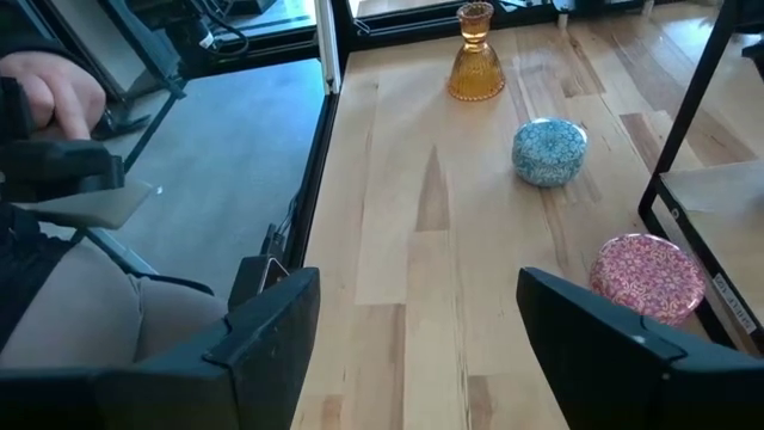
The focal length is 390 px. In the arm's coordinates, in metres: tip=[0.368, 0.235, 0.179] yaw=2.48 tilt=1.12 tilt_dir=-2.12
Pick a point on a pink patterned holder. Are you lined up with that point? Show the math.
Pink patterned holder: at (646, 276)
Where the gripper would land if it went straight down: below the image
Offset right in the image ≈ 0.124 m
Offset up in the image ≈ 0.078 m
Image right, in the arm's axes = (cos(yaw), sin(yaw)) = (cos(2.48), sin(2.48)) = (-0.789, 0.614)
Image up, in the arm's axes = (-sin(yaw), cos(yaw)) = (-0.614, -0.789)
Move = offset right × image right + offset up × image up = 0.124 × (-0.789, 0.614) + 0.078 × (-0.614, -0.789) = (-0.146, 0.015) m
Target = tip + move = (0.368, 0.235) + (-0.146, 0.015) = (0.222, 0.250) m
Length of the move = √((-0.146)² + 0.015²) = 0.147 m
Lined up (within 0.02 m)? 0.147 ≥ 0.02, so no
